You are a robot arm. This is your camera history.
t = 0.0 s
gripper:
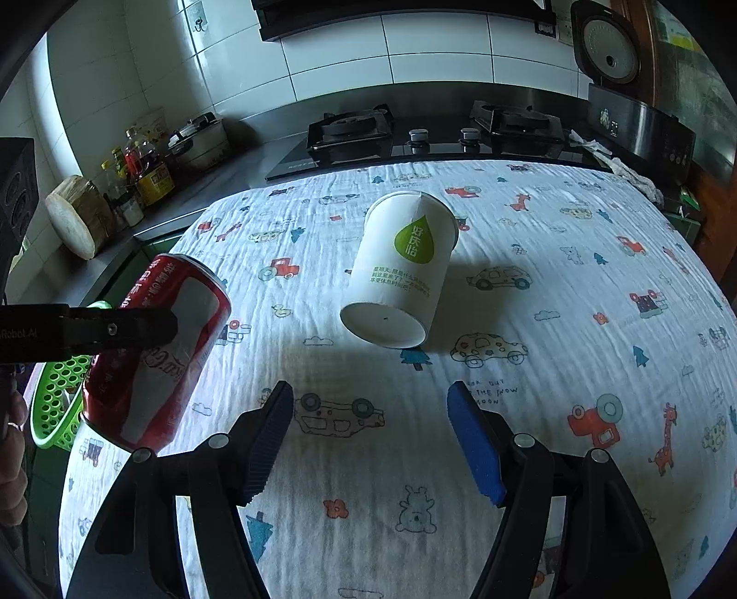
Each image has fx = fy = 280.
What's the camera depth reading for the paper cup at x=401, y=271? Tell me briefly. I'd estimate 14.7 cm.
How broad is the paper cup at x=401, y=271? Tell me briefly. Probably around 5.4 cm.
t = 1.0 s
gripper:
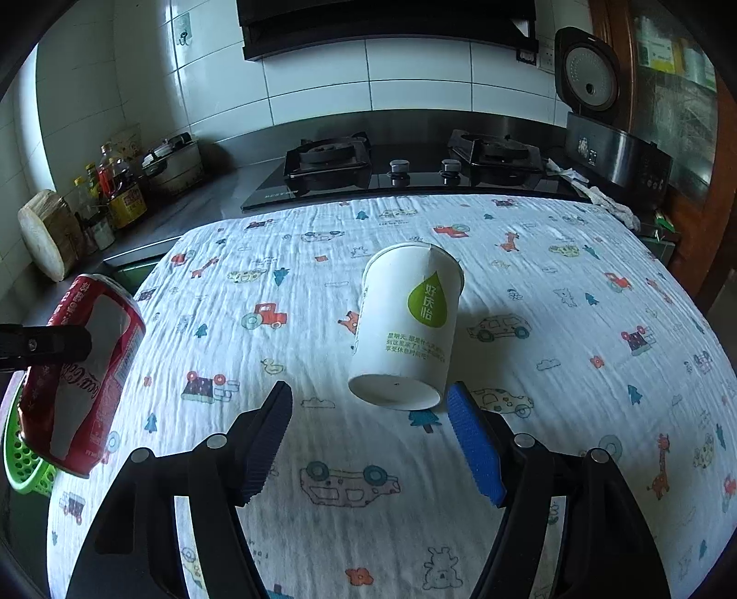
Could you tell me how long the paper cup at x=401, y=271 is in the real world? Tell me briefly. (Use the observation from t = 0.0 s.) Somewhere around 10.3 cm.
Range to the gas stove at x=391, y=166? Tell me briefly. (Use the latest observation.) About 50.0 cm.
